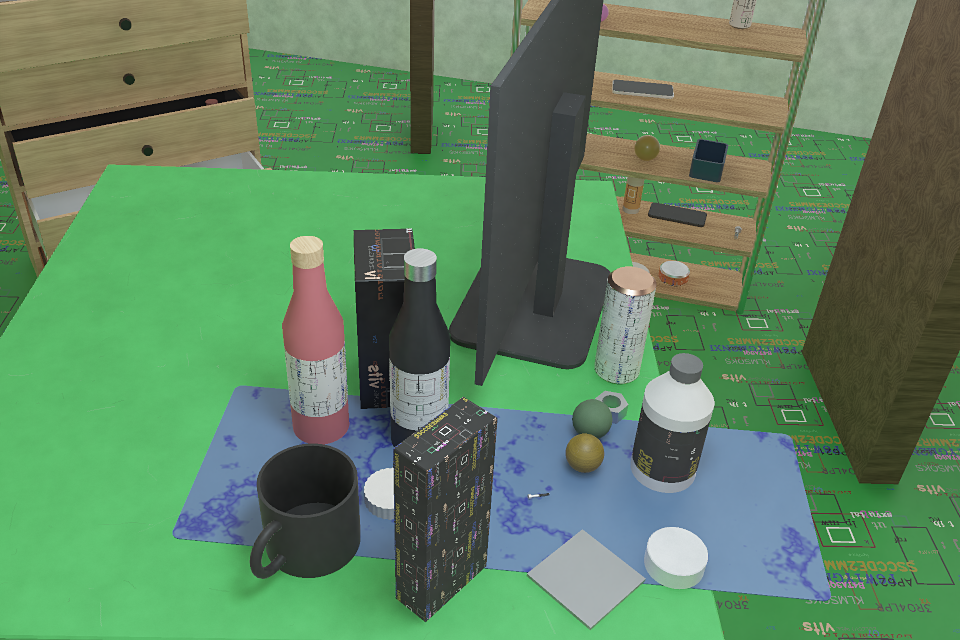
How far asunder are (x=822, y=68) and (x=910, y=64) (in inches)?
61.52

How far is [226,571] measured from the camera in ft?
2.83

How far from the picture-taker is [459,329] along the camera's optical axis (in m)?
1.14

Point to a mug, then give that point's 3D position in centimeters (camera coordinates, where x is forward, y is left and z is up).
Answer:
[307,492], at (91.4, 16.7, -16.7)

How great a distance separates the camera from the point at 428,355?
0.90m

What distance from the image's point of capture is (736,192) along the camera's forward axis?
2.41m

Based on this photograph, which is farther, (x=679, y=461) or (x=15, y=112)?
(x=15, y=112)

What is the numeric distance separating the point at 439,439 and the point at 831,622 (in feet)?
4.57

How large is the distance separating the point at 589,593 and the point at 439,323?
0.932 ft

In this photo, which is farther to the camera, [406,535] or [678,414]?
[678,414]

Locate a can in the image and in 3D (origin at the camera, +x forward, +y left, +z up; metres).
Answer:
(624, 324), at (1.033, -0.158, -0.005)

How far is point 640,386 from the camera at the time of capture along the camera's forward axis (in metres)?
1.09

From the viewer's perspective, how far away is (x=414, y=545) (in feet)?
2.55

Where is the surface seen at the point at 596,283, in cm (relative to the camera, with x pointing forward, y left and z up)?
(123.1, -15.2, 4.8)

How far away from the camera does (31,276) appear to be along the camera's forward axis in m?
2.61

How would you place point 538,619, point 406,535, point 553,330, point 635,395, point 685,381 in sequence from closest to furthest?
point 406,535
point 538,619
point 685,381
point 635,395
point 553,330

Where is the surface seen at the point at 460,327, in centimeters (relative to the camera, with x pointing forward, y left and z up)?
(114.6, 2.4, -0.9)

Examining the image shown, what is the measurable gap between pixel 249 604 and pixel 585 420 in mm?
380

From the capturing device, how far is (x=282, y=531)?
82.5 centimetres
